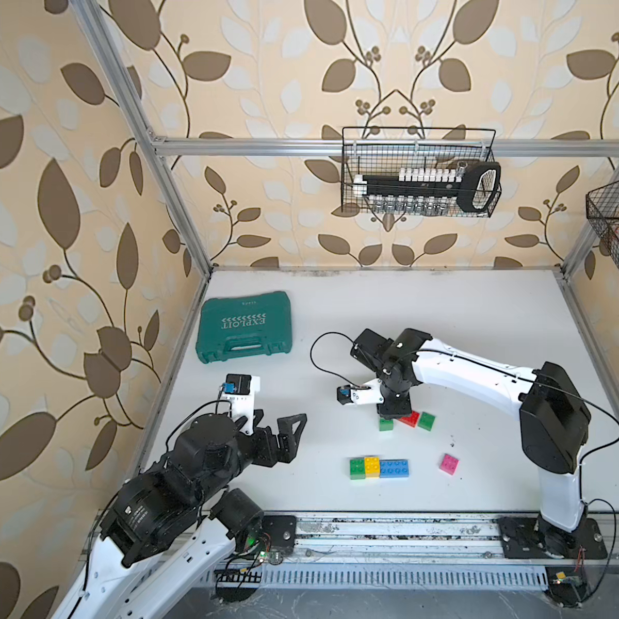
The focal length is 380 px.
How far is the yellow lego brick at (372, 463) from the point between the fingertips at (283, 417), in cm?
24.9
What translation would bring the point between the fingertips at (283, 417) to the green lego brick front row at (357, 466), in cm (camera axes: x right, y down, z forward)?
13.0, 14.3, 12.9
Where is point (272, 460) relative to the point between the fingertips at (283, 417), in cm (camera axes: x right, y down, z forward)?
0.4, 3.5, -10.6
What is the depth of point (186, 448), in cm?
46.3
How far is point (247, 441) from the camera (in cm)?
57.4
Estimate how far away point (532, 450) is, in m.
0.52
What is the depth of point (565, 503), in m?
0.59
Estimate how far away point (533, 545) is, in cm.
73.4
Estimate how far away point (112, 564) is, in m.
0.43
